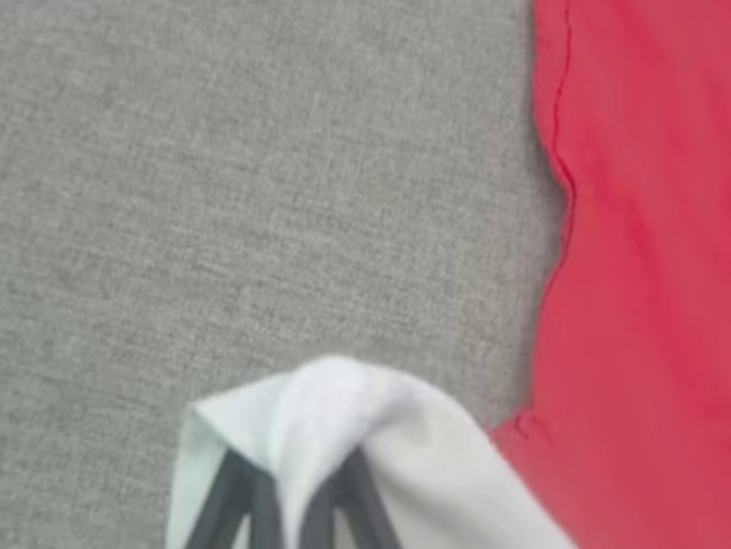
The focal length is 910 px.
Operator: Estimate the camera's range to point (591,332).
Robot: Approximately 0.203m.
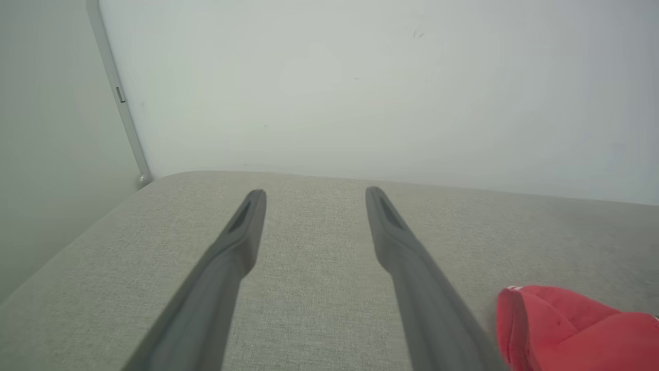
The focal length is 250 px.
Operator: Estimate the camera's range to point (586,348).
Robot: Approximately 0.174m.
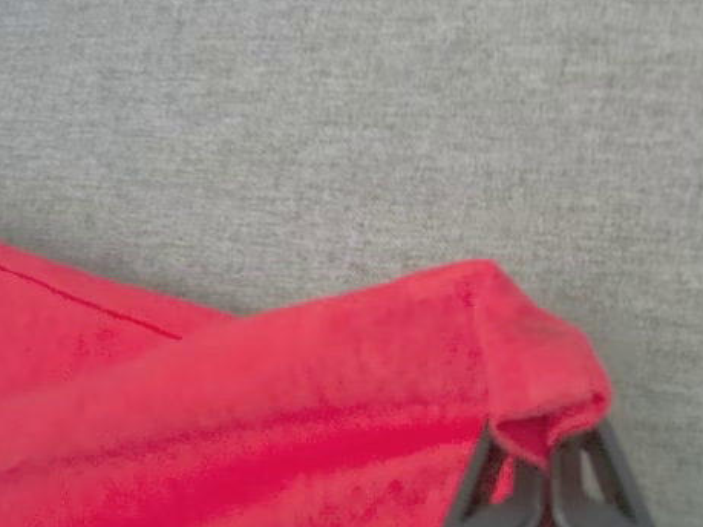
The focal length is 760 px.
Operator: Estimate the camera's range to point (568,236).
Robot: Approximately 0.148m.
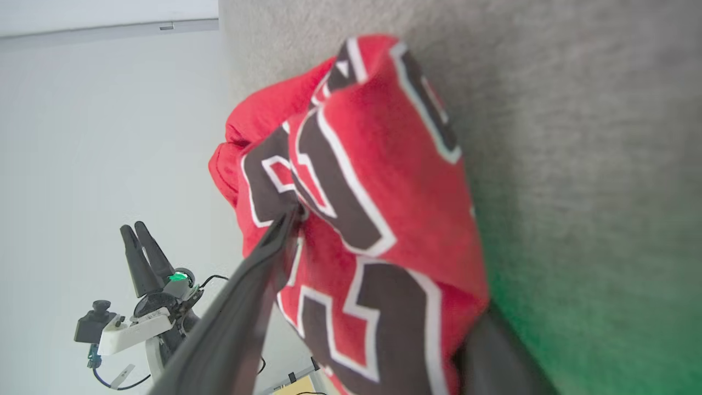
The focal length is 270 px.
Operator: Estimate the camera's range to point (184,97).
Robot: Approximately 0.780m.
